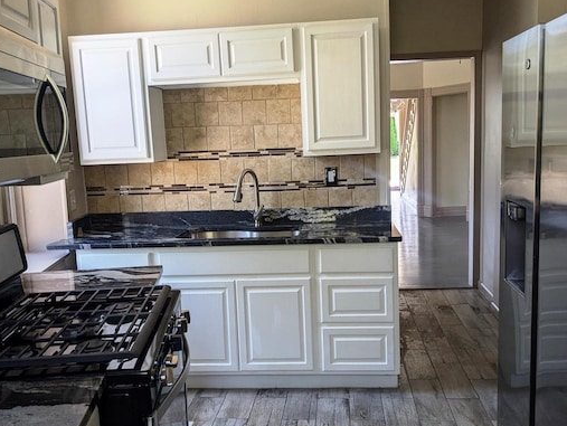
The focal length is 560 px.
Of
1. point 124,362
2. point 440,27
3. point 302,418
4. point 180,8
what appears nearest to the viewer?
point 124,362

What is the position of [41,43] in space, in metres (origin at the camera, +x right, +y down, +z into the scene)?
(-0.95, -0.67, 2.21)

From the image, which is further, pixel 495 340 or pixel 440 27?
pixel 440 27

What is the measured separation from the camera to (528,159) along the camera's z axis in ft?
6.27

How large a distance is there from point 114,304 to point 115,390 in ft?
1.87

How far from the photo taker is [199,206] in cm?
367

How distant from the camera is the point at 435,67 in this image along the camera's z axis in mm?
8270

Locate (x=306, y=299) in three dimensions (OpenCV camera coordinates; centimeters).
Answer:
(13, 48, 310)

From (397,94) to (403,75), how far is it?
295mm

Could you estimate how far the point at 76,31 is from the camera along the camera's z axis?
3536mm

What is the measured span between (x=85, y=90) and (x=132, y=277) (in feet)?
4.95

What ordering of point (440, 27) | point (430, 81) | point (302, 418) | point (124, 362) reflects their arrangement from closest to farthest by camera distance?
1. point (124, 362)
2. point (302, 418)
3. point (440, 27)
4. point (430, 81)

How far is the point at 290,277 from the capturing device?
10.1 ft

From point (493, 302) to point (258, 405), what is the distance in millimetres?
2320

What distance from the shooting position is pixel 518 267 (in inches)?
82.0

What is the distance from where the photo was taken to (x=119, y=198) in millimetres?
3681

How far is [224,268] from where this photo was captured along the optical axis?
10.2 feet

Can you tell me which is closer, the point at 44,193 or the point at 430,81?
the point at 44,193

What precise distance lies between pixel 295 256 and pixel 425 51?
2.53 metres

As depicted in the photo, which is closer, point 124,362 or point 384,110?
point 124,362

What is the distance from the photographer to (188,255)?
10.2 ft

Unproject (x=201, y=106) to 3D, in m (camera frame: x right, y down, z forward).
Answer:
(-0.52, -0.68, 3.59)

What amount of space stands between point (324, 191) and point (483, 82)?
199 cm
